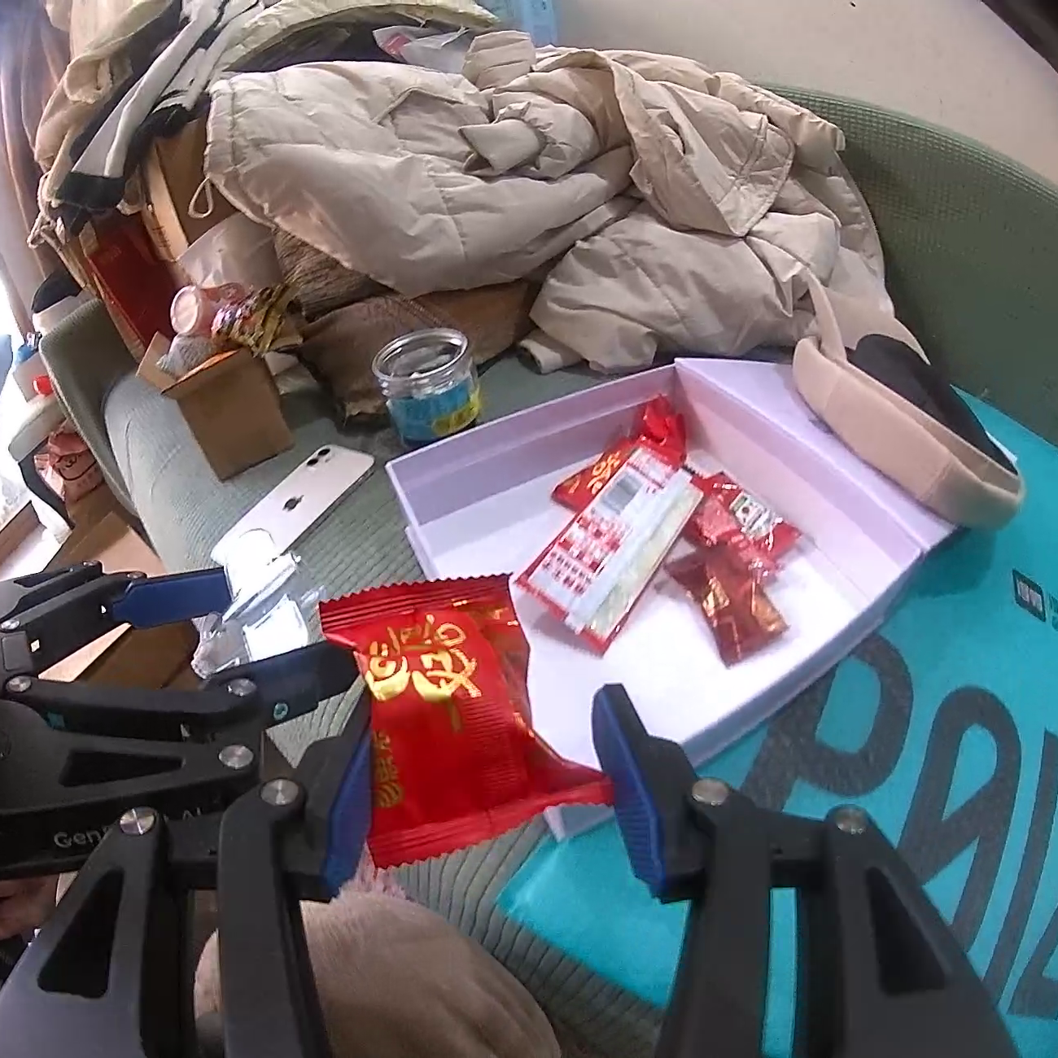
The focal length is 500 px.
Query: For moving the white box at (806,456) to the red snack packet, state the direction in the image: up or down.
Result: down
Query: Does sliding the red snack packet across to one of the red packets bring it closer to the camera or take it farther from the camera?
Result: farther
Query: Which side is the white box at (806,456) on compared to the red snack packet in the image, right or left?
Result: right
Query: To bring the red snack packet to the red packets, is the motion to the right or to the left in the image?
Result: right
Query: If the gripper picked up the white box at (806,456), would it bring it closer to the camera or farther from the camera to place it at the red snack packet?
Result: closer
